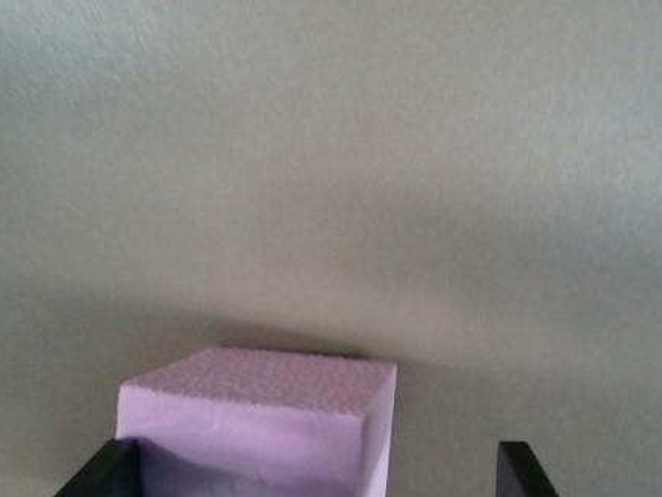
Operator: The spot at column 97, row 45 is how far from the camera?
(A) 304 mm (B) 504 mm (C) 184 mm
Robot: C
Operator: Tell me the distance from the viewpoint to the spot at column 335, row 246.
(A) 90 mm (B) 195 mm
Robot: B
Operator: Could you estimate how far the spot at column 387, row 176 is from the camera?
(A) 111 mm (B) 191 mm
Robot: B
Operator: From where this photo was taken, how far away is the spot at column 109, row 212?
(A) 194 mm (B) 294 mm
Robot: A
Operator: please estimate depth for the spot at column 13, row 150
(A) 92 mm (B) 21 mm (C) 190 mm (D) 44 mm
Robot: C
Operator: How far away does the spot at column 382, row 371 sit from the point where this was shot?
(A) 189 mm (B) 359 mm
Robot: A
